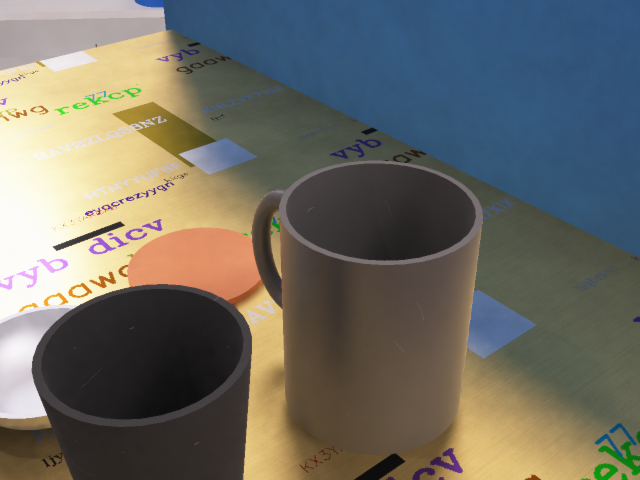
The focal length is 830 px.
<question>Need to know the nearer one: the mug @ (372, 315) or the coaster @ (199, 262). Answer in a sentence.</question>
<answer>Comparing the mug @ (372, 315) with the coaster @ (199, 262), the nearer to the camera is the mug.</answer>
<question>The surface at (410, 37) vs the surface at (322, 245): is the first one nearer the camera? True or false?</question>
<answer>false</answer>
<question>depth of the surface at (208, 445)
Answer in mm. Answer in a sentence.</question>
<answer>The surface at (208, 445) has a depth from the camera of 265 mm.</answer>
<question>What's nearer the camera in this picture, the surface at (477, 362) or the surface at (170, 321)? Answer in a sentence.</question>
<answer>Of the surface at (477, 362) and the surface at (170, 321), nearest the camera position is the surface at (170, 321).</answer>
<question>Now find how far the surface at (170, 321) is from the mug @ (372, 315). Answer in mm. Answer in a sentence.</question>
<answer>Between the mug @ (372, 315) and the surface at (170, 321), the distance is 83 mm.</answer>
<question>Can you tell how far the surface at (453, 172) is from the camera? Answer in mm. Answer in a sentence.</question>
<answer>The camera sees the surface at (453, 172) at a depth of 614 mm.</answer>
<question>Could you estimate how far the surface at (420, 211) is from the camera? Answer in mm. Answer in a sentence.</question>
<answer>The photo places the surface at (420, 211) at a depth of 403 mm.</answer>
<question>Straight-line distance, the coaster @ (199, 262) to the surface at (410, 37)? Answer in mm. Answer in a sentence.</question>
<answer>The vector from the coaster @ (199, 262) to the surface at (410, 37) has a length of 238 mm.</answer>
